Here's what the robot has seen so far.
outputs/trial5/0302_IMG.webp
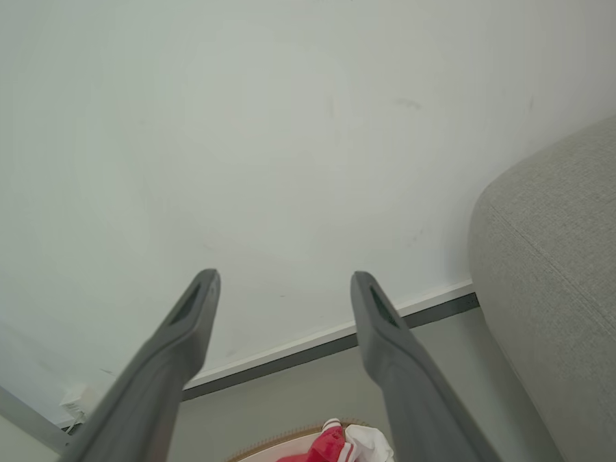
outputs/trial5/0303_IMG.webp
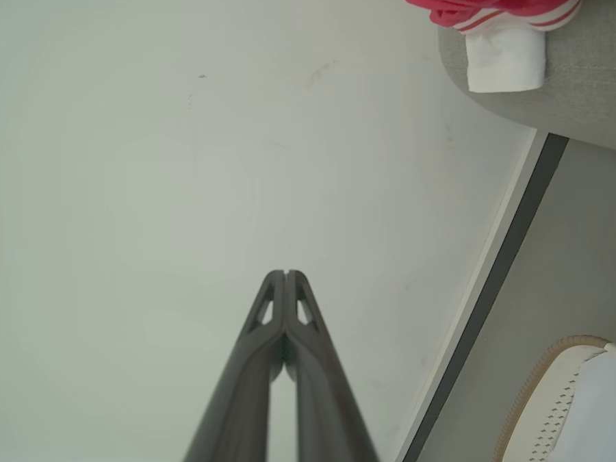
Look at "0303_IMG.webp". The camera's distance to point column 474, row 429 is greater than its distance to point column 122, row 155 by 12.8 cm.
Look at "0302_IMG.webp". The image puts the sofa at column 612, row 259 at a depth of 25.3 cm.
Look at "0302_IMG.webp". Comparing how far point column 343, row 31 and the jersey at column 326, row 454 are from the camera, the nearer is the jersey at column 326, row 454.
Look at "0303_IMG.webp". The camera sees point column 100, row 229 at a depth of 51.9 cm.
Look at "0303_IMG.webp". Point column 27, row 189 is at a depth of 48.9 cm.
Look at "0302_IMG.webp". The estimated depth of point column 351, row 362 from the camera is 71.9 cm.
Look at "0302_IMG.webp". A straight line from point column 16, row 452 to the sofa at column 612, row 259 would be 109.5 cm long.
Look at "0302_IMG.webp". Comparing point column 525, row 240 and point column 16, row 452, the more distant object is point column 16, row 452.
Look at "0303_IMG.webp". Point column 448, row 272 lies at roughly 60.2 cm from the camera.
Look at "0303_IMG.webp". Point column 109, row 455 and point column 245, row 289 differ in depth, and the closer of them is point column 245, row 289.
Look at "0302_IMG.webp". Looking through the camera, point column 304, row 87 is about 51.1 cm away.
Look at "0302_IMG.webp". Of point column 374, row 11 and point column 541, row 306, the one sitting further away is point column 374, row 11.
